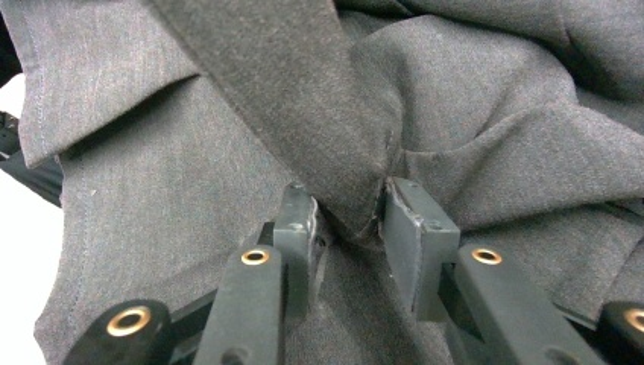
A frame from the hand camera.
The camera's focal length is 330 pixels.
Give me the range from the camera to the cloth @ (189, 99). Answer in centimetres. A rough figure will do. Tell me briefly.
The cloth @ (189, 99) sits about 16 cm away.
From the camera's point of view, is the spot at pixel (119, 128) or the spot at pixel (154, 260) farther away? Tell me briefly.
Looks like the spot at pixel (119, 128).
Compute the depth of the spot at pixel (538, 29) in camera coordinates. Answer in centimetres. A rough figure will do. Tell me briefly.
13 cm from the camera.
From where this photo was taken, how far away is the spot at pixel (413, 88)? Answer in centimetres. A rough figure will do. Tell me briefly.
It's 13 cm away.
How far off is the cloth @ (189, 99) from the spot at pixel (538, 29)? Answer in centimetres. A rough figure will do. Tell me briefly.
Straight line: 16 cm.
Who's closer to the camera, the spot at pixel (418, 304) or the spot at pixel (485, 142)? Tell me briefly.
The spot at pixel (418, 304) is the nearer one.
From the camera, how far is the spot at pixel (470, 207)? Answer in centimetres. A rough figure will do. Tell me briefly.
It's roughly 11 cm from the lens.
